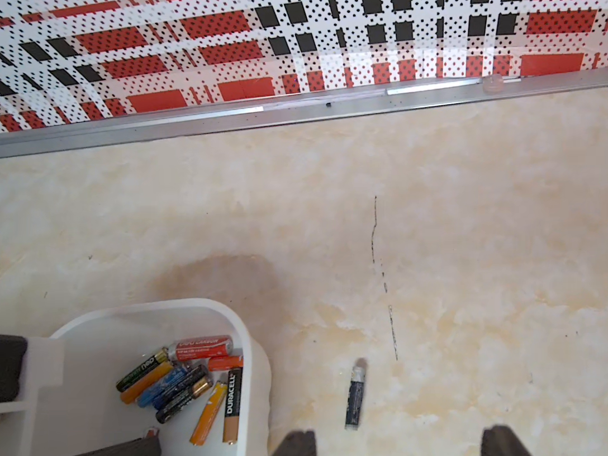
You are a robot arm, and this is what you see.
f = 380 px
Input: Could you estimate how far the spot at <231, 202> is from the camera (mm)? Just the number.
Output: 416
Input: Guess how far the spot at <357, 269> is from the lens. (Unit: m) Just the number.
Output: 0.338
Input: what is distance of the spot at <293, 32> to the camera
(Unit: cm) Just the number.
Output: 44.0
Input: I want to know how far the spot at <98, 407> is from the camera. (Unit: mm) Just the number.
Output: 351
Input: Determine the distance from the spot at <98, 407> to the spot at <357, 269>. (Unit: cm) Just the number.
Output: 23.7
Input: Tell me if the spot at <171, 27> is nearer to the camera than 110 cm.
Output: Yes
